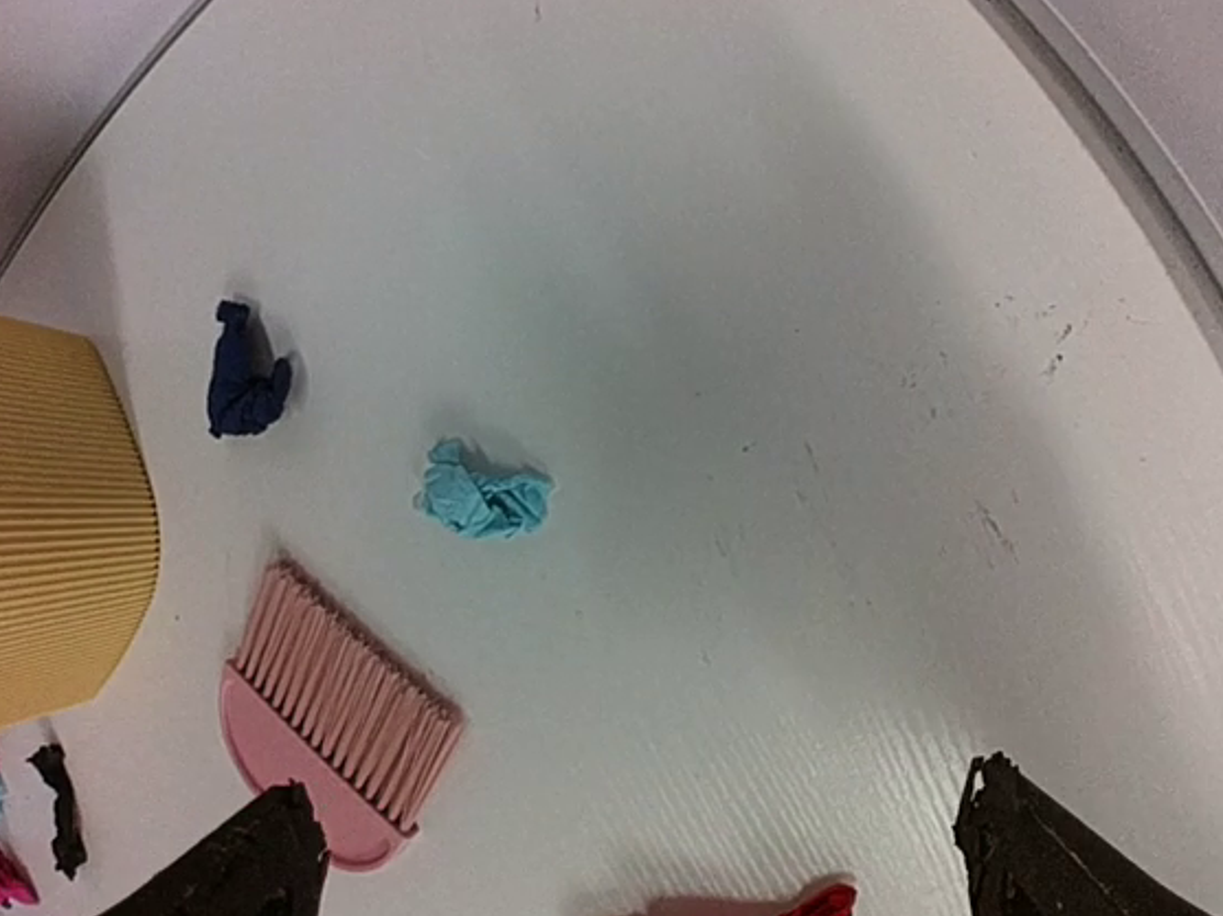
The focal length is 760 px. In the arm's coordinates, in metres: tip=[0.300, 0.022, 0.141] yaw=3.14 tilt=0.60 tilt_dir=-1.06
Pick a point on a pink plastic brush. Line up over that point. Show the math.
Pink plastic brush: at (326, 715)
Spot straight below the gripper: (790, 638)
Gap right in the picture ≈ -0.192 m
Gap up in the picture ≈ -0.045 m
Picture right, in the arm's axes = (cos(yaw), sin(yaw)) = (cos(3.14), sin(3.14)) = (-1.000, 0.002)
Picture up, in the arm's axes = (-sin(yaw), cos(yaw)) = (-0.002, -1.000)
Move = gap right × picture right + gap up × picture up = -0.192 × (-1.000, 0.002) + (-0.045) × (-0.002, -1.000) = (0.192, 0.045) m
Target = tip + move = (0.300, 0.022) + (0.192, 0.045) = (0.492, 0.067) m
Distance to move = √(0.192² + 0.045²) = 0.197 m
Lined up to begin with (within 0.02 m)? 0.197 ≥ 0.02, so no
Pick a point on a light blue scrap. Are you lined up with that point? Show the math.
Light blue scrap: at (477, 506)
Spot straight below the gripper: (790, 638)
Gap right in the picture ≈ -0.105 m
Gap up in the picture ≈ 0.044 m
Picture right, in the arm's axes = (cos(yaw), sin(yaw)) = (cos(3.14), sin(3.14)) = (-1.000, 0.002)
Picture up, in the arm's axes = (-sin(yaw), cos(yaw)) = (-0.002, -1.000)
Move = gap right × picture right + gap up × picture up = -0.105 × (-1.000, 0.002) + 0.044 × (-0.002, -1.000) = (0.105, -0.044) m
Target = tip + move = (0.300, 0.022) + (0.105, -0.044) = (0.405, -0.022) m
Distance to move = √(0.105² + (-0.044)²) = 0.114 m
Lined up (within 0.02 m)? 0.114 ≥ 0.02, so no
